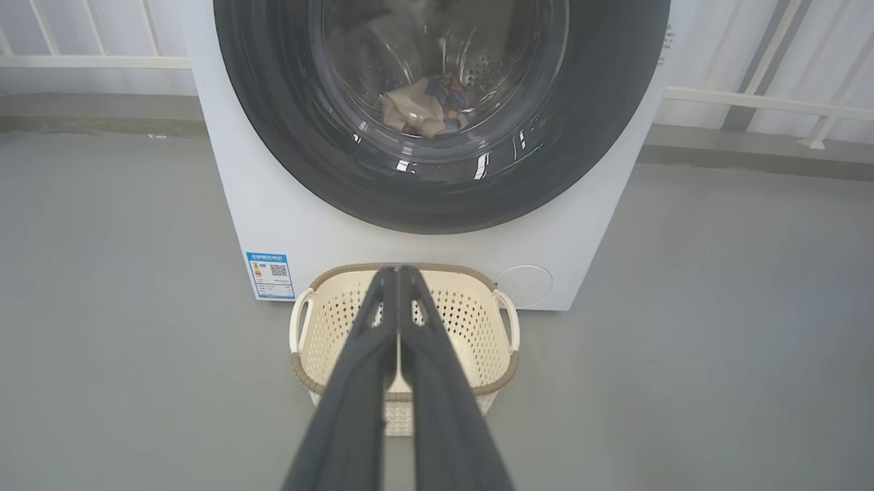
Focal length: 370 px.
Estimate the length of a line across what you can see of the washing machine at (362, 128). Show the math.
True size ~ 55.8 cm
Edge pixels: (208, 128), (648, 128)
Apparent size = 648 - 208 = 440 px
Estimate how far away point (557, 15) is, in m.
0.387
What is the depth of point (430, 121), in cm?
54.5
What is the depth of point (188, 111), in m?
1.092
